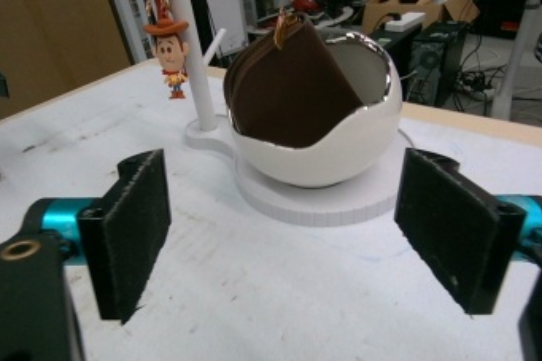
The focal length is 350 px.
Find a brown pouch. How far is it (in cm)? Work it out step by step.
Pixel: (290, 94)
Endpoints: (234, 128), (331, 59)
Span in the image = √((331 - 234)² + (128 - 59)²) = 119 px
Physical span ≈ 8.3 cm
Depth = focal length × physical span / span in the image = 350 × 8.3 / 119 = 24.4 cm
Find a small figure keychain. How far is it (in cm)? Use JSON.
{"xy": [172, 50], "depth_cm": 31.2}
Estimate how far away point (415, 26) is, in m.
1.590
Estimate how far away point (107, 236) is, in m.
0.074
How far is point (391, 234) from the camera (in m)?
0.249
